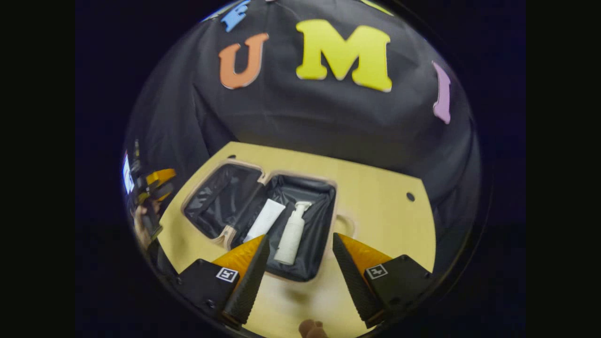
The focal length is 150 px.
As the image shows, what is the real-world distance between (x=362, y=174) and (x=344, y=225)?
26.0 centimetres

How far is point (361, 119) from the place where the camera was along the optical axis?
51.6 centimetres

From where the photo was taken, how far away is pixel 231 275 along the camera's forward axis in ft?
0.23

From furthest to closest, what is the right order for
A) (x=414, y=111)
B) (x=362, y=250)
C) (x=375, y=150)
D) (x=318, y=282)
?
(x=375, y=150) → (x=414, y=111) → (x=318, y=282) → (x=362, y=250)

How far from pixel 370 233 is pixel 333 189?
181 millimetres

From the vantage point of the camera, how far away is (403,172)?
2.002 ft

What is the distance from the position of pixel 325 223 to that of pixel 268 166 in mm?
360

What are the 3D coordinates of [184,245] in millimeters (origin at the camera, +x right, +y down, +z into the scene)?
(-355, 220, 340)

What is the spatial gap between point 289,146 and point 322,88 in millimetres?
334

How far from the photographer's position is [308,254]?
324 millimetres

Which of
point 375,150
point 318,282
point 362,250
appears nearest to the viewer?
point 362,250

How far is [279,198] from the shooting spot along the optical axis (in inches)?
18.43

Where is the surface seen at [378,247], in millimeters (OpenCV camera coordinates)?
(219, 200, 348)

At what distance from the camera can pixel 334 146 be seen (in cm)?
63.8

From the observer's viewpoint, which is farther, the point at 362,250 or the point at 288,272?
the point at 288,272

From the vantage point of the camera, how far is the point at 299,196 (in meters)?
0.47

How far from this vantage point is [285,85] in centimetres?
48.3

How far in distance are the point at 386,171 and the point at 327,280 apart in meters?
0.52

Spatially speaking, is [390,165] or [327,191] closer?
[327,191]

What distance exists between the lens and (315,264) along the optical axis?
29.8 centimetres

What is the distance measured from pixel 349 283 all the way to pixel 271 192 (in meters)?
0.41

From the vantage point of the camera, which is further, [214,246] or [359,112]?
[359,112]

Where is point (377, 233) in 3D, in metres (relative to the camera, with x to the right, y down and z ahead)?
(0.226, 0.165, 0.381)
